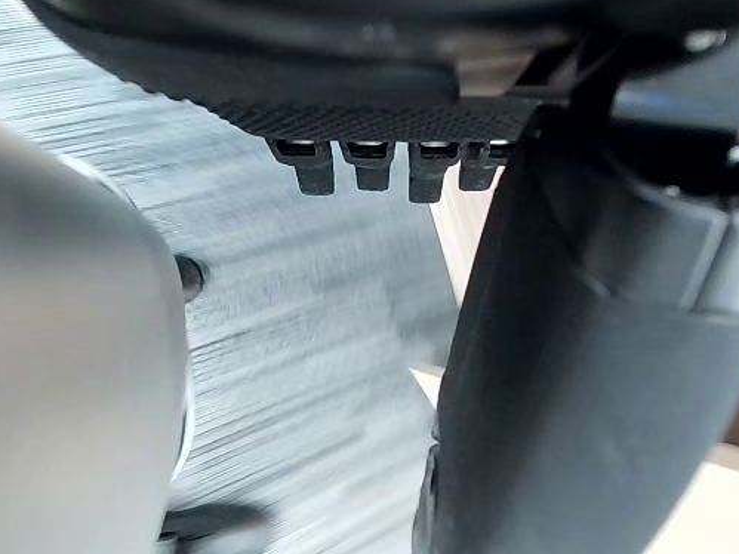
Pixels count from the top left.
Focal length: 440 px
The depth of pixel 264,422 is 23.6in.
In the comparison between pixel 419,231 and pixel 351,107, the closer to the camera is pixel 351,107.
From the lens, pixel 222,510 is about 22.4in away.
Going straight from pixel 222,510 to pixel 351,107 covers 24.6in.
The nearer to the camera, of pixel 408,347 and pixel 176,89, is pixel 176,89.
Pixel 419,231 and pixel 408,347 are 7.1in apart.
